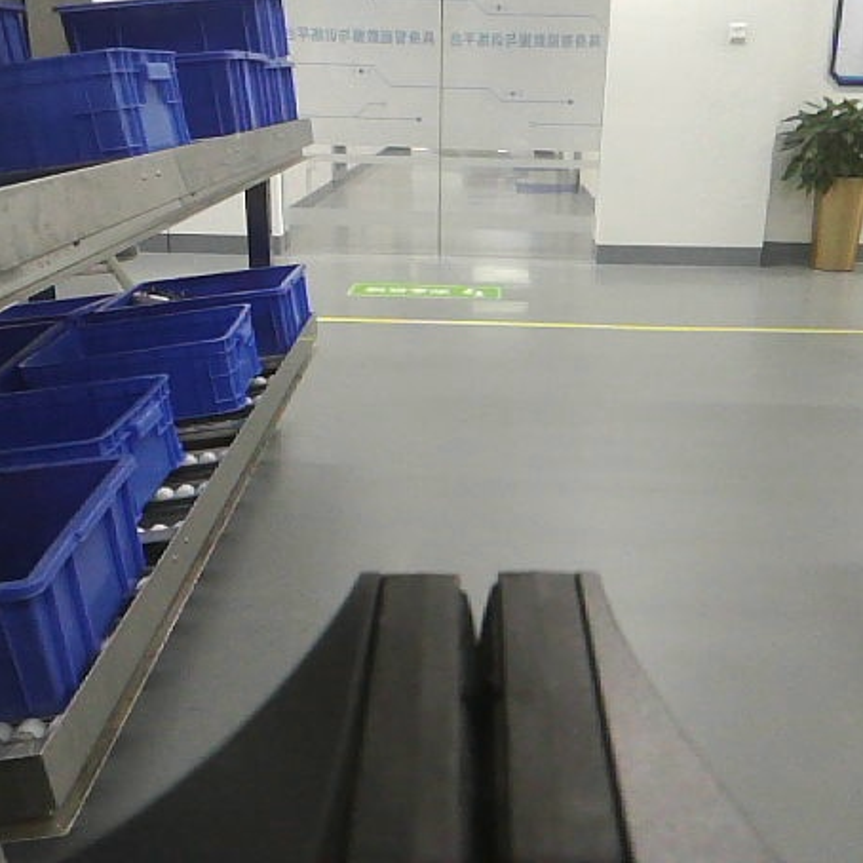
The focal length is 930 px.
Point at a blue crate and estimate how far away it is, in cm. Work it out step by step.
Pixel: (206, 354)
Endpoints: (21, 371), (259, 360)
Size in pixels = sqrt((259 - 21)**2 + (371 - 360)**2) = 238 px
Actual size ~ 48.8 cm
Distance = focal length * actual size / size in pixels = 930 * 48.8 / 238 = 190.7 cm
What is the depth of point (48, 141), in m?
1.31
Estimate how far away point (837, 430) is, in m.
2.86
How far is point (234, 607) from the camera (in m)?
1.85
